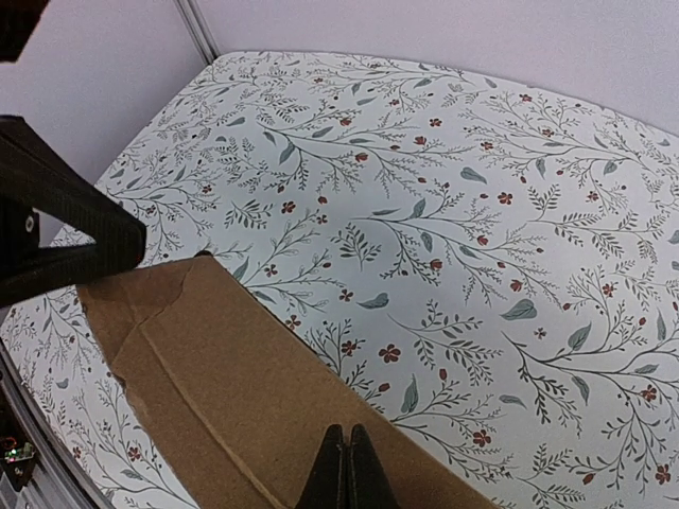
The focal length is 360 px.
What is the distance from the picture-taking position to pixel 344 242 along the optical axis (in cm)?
36.1

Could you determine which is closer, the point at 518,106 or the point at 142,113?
the point at 518,106

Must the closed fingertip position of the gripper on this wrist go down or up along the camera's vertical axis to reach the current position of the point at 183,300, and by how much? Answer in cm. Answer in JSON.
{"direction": "up", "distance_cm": 3.5}

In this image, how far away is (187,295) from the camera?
0.128 metres

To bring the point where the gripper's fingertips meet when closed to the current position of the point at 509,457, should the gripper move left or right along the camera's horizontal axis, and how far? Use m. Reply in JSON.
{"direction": "right", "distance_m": 0.130}

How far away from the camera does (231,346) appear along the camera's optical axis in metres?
0.116

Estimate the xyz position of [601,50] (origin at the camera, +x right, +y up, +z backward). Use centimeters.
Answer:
(34.1, 26.5, -33.7)

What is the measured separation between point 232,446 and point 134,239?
0.250 ft

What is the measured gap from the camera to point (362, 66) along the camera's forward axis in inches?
20.75

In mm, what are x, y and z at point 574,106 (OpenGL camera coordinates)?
(325, 204, -404)

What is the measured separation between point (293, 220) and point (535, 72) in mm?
399

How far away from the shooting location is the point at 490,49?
43.3 cm

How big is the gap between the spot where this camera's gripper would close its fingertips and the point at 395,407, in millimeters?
196

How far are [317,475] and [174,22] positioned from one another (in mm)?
810

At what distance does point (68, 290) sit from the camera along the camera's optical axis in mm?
411

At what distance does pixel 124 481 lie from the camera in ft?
0.870

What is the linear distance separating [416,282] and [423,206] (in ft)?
0.286

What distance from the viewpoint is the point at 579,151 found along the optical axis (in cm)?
36.3

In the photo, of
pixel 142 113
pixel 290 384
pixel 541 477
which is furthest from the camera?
pixel 142 113

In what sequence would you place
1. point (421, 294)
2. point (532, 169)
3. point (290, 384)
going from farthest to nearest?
point (532, 169) > point (421, 294) > point (290, 384)

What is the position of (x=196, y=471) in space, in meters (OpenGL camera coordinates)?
(-0.042, -0.064, -0.087)

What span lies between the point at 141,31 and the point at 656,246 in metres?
0.870

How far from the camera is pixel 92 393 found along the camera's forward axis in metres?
0.322

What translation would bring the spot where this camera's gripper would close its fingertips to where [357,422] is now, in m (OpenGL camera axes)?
(0.004, 0.002, -0.007)

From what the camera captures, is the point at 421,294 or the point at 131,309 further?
the point at 421,294
